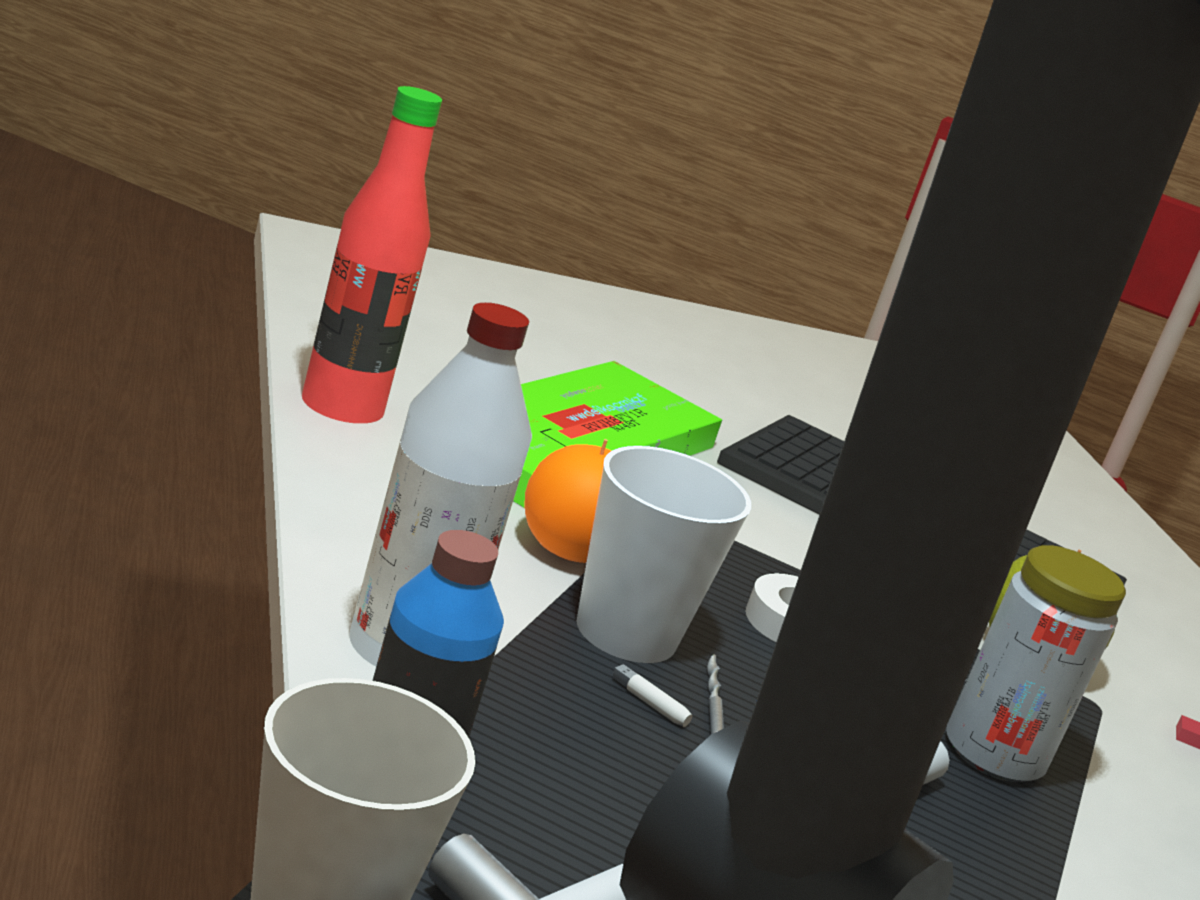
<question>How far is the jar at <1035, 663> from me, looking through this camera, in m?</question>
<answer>0.972</answer>
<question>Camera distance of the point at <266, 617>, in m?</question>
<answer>2.322</answer>
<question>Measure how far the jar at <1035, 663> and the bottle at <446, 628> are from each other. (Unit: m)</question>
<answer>0.360</answer>
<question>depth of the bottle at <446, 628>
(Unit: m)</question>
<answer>0.813</answer>
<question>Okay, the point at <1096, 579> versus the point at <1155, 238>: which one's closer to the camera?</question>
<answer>point at <1096, 579></answer>
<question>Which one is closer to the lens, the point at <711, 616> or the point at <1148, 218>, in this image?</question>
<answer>point at <1148, 218></answer>
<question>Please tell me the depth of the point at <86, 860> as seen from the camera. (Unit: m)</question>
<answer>1.802</answer>
